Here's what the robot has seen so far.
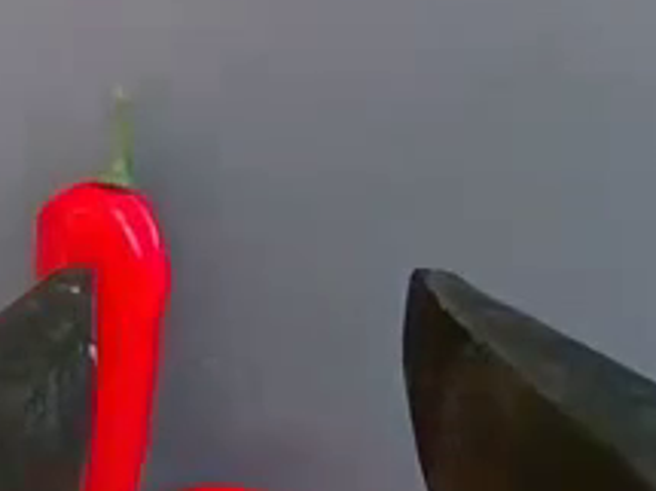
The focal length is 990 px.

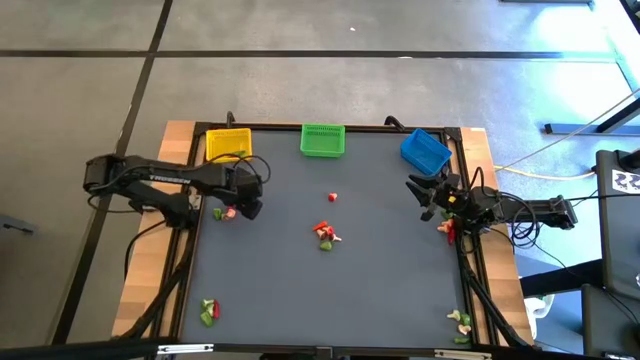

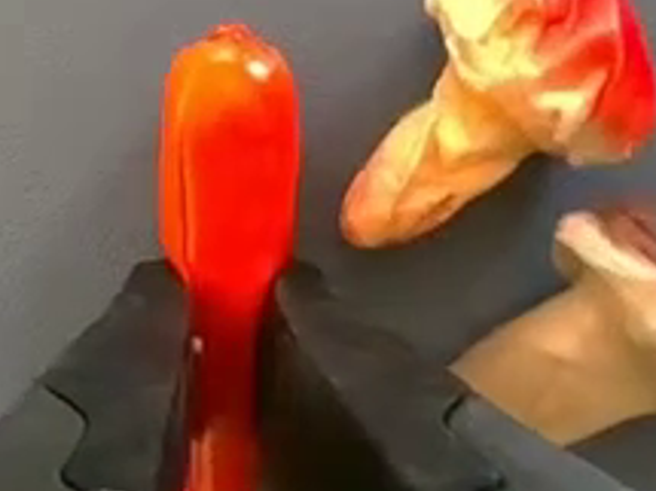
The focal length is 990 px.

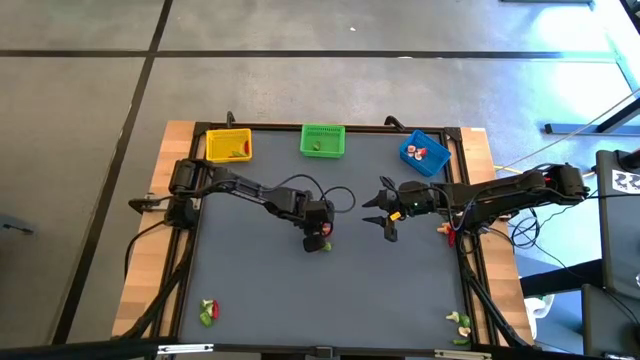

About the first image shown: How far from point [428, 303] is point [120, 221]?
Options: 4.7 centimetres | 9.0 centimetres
4.7 centimetres
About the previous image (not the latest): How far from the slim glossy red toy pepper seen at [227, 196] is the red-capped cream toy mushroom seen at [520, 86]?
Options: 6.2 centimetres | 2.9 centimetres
2.9 centimetres
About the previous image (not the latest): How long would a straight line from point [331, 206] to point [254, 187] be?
1.7 centimetres
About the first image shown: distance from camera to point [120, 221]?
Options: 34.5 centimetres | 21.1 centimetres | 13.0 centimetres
13.0 centimetres
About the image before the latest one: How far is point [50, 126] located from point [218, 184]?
2.3 centimetres
